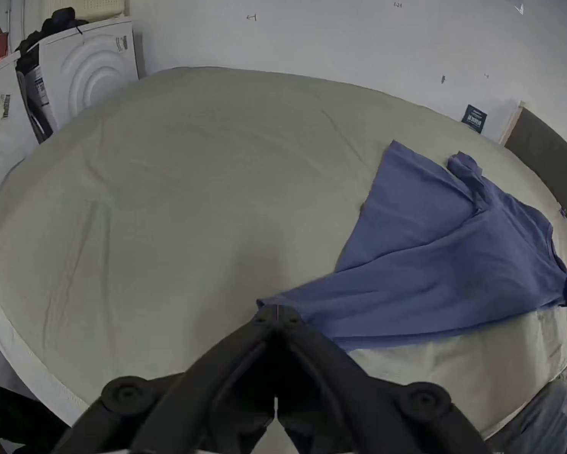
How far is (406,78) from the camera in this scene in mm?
776

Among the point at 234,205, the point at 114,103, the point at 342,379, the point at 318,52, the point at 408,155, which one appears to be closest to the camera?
the point at 342,379

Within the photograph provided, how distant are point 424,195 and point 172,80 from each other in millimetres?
895

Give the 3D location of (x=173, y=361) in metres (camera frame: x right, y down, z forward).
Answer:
(-0.090, 0.113, 0.142)

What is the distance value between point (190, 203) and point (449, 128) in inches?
37.17

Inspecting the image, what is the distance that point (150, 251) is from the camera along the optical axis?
199 mm

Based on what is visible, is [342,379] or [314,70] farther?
[314,70]

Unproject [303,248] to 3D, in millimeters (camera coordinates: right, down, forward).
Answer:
(21, 22, 219)

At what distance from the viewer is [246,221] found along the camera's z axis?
0.234 m

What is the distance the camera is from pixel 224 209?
0.790 feet

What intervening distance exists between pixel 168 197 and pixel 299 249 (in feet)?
0.565

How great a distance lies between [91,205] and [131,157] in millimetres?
111

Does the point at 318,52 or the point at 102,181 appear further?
the point at 318,52

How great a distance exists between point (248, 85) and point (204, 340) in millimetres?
704

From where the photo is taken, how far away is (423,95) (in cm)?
81.3

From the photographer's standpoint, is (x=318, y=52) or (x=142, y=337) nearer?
(x=142, y=337)

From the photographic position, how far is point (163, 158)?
11.55 inches

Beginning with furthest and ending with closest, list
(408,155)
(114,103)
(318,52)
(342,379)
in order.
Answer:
(318,52) > (114,103) > (408,155) > (342,379)

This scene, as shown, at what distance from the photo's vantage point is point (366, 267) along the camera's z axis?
207 millimetres

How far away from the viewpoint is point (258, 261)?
206mm

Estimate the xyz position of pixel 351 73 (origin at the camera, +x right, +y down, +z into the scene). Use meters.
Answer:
(0.326, -0.718, 0.815)

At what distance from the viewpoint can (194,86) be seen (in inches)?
22.32

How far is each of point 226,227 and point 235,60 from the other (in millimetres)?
1013
